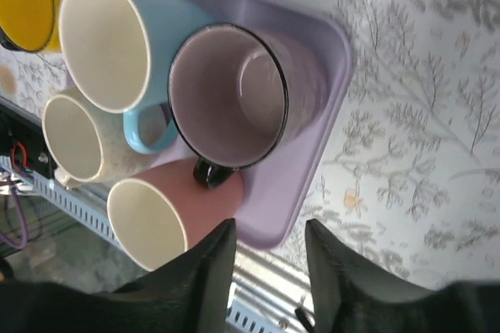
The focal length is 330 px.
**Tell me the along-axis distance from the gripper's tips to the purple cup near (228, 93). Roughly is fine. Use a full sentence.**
Along where the gripper points, the separation between its tips and the purple cup near (228, 93) is 15 centimetres.

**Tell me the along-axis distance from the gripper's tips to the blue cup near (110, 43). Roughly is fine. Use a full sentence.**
Along where the gripper points, the separation between its tips and the blue cup near (110, 43) is 16 centimetres.

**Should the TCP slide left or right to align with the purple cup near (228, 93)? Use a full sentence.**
From the hand's current position, the purple cup near (228, 93) is to the left.

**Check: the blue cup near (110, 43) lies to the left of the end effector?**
Yes

